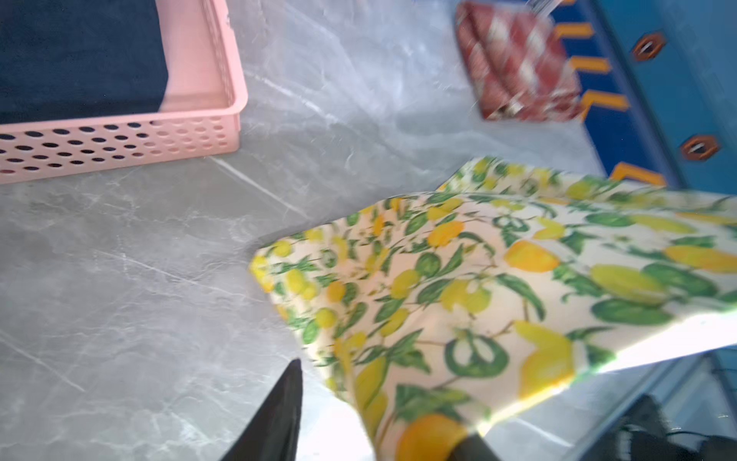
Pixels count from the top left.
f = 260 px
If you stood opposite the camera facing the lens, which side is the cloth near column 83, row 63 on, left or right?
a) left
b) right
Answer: b
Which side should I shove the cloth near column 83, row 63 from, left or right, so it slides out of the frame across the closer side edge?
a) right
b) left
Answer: a
